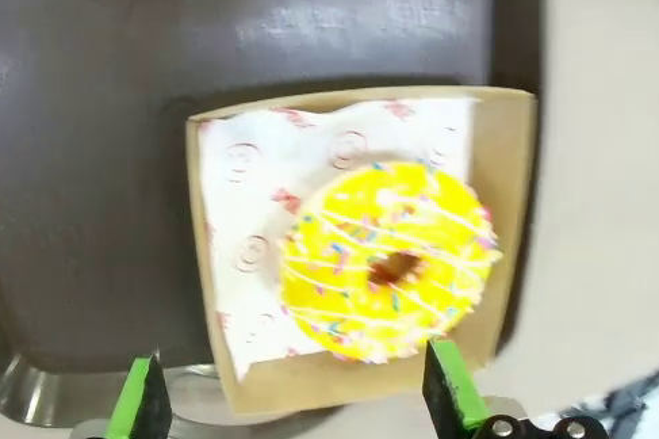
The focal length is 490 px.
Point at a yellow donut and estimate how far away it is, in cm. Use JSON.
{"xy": [389, 263], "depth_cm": 19.7}
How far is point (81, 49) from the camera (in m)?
0.178
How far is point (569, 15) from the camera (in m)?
0.200
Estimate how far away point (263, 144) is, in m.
0.179
